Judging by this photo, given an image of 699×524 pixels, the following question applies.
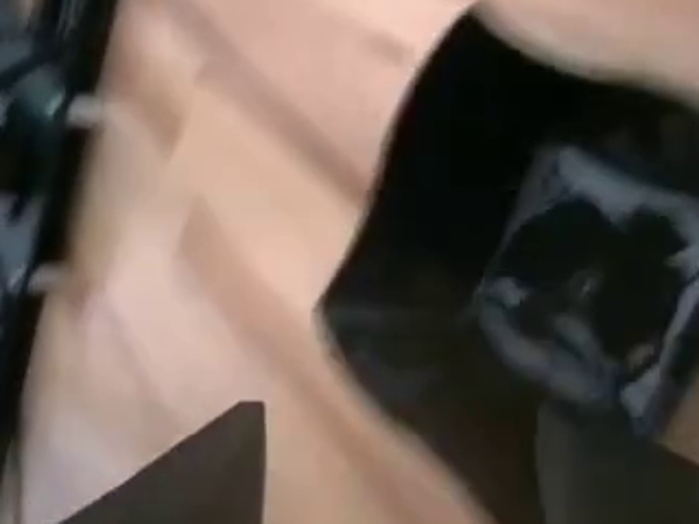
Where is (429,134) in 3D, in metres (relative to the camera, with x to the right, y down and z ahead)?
(0.018, -0.029, 0.164)

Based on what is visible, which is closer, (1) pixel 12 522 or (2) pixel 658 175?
(2) pixel 658 175

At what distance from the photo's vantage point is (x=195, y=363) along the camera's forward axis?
0.982ft

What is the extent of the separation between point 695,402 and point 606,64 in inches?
3.06

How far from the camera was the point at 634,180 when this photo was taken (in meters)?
0.15

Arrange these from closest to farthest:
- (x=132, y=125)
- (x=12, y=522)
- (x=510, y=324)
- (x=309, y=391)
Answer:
1. (x=510, y=324)
2. (x=309, y=391)
3. (x=132, y=125)
4. (x=12, y=522)

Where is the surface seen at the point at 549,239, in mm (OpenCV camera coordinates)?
(46, -5, 165)

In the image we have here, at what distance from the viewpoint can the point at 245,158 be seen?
277 millimetres

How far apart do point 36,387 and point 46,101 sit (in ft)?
0.62

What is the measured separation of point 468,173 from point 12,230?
0.34 metres

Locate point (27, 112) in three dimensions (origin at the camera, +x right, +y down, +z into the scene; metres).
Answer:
(-0.177, -0.082, 0.391)

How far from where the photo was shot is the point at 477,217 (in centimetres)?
17.3

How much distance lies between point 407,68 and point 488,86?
0.06 metres

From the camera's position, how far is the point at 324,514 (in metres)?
0.23

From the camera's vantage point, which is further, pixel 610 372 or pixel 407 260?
pixel 407 260

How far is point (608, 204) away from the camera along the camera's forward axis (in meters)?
0.15

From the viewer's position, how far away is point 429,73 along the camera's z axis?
158 mm

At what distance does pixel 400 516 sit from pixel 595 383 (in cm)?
8.1

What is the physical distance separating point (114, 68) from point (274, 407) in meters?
0.22

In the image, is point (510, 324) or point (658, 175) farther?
point (510, 324)

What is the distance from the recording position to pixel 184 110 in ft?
1.04

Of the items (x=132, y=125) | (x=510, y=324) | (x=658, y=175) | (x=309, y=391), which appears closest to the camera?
(x=658, y=175)

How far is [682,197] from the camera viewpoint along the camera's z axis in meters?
0.14
